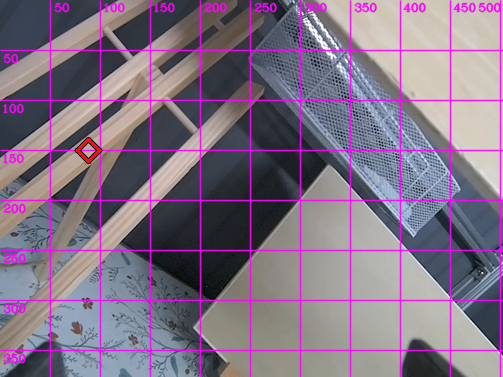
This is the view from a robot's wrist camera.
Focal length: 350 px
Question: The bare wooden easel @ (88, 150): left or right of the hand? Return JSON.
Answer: {"result": "left"}

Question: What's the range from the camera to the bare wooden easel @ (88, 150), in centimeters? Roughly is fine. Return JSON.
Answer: {"result_cm": 27}

